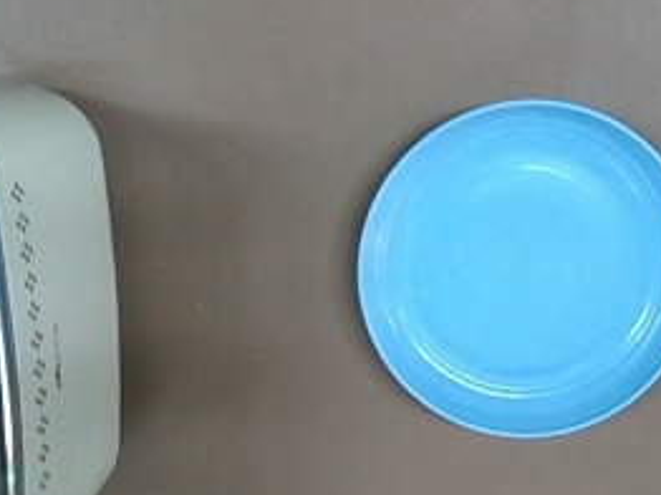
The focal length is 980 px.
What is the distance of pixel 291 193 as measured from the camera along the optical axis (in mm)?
576

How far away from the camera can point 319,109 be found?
56.7 centimetres

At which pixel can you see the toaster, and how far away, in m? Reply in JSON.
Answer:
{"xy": [46, 329], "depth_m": 0.459}

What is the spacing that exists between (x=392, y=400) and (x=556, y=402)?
3.88 inches

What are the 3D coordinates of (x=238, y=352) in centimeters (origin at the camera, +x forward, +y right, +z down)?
(59.6, -5.4, 6.2)

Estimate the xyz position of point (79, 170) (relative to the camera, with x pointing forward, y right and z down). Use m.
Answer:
(0.519, -0.129, -0.040)

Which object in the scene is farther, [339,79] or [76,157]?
[339,79]

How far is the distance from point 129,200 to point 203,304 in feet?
0.243

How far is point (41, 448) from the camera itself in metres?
0.452

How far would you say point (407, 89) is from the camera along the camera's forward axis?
1.843 ft

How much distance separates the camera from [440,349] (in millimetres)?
579

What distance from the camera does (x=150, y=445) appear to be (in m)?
0.609

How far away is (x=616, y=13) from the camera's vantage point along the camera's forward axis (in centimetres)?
54.7

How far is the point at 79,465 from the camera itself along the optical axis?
50.9 centimetres

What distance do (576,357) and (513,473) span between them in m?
0.085

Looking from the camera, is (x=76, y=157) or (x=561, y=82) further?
(x=561, y=82)

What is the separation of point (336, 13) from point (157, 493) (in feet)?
1.015

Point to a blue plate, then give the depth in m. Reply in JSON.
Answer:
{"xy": [528, 268], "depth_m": 0.568}
